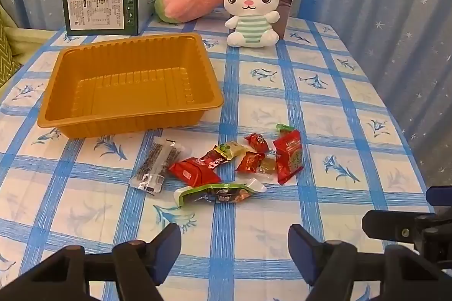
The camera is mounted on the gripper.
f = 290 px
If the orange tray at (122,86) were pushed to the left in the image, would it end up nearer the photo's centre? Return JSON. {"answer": "no"}
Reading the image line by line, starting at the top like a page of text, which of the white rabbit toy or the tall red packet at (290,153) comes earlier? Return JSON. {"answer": "the white rabbit toy"}
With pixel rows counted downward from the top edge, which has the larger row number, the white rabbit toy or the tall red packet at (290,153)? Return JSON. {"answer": "the tall red packet"}
